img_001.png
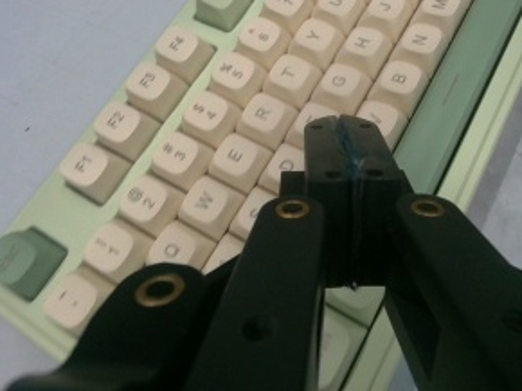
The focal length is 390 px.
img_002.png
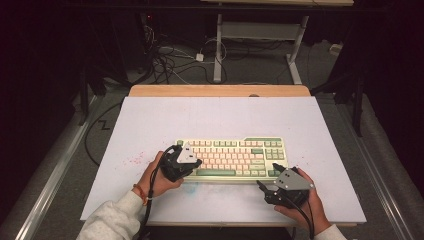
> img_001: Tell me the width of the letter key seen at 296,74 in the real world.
1.7 cm
